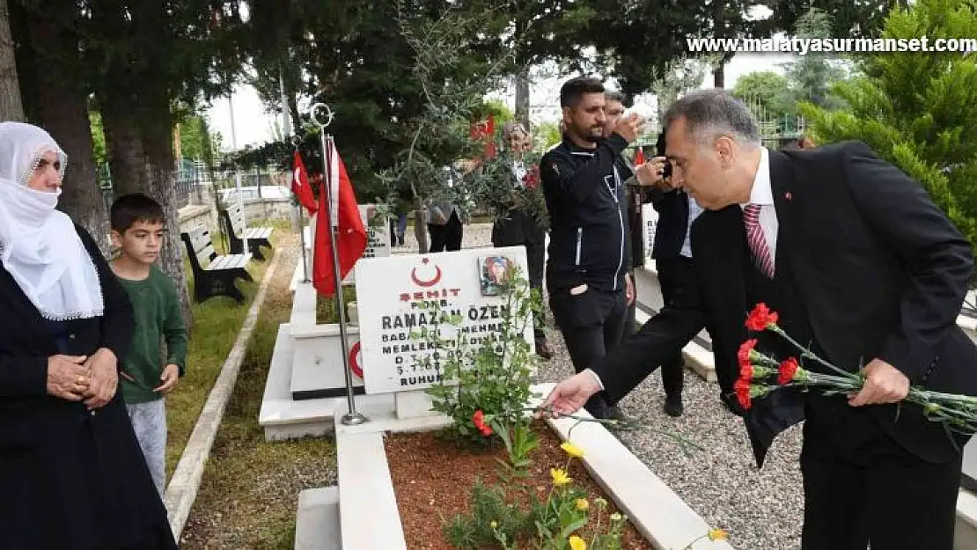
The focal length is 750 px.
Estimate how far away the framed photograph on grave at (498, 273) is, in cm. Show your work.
Edge pixels: (496, 255), (496, 296)
Actual span ≈ 20.3 cm
Span in pixels = 296 - 255 = 41 px
Distance from the camera = focal length · actual span / span in pixels = 750 · 20.3 / 41 = 371.3 cm
